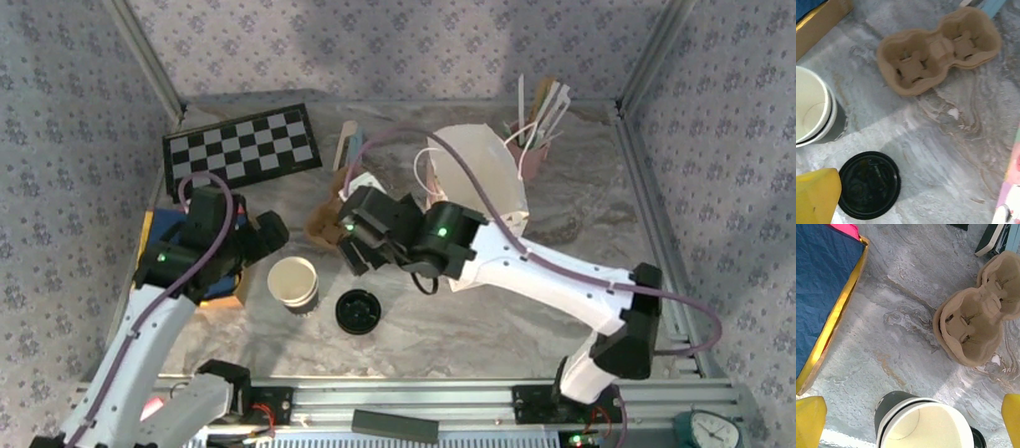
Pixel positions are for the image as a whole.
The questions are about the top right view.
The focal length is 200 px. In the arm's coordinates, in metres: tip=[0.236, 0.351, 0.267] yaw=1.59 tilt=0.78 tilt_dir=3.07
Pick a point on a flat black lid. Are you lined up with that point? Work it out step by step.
Flat black lid: at (869, 184)
Spot straight below the gripper: (919, 172)
Error right in the image ≈ -0.075 m
Error up in the image ≈ -0.017 m
Image right, in the arm's axes = (cos(yaw), sin(yaw)) = (cos(1.59), sin(1.59)) = (-0.019, 1.000)
Image up, in the arm's axes = (-sin(yaw), cos(yaw)) = (-1.000, -0.019)
Move = error right * image right + error up * image up = -0.075 * (-0.019, 1.000) + (-0.017) * (-1.000, -0.019) = (0.018, -0.075) m
Goal = tip + move = (0.236, 0.351) + (0.018, -0.075) = (0.254, 0.276) m
Distance to move = sqrt(0.018^2 + (-0.075)^2) = 0.077 m
Lined up (within 0.02 m)? 0.077 >= 0.02, so no
